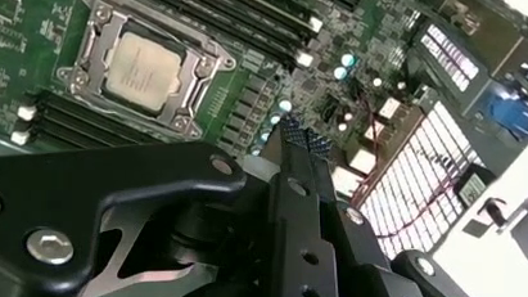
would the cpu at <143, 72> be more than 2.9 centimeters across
yes
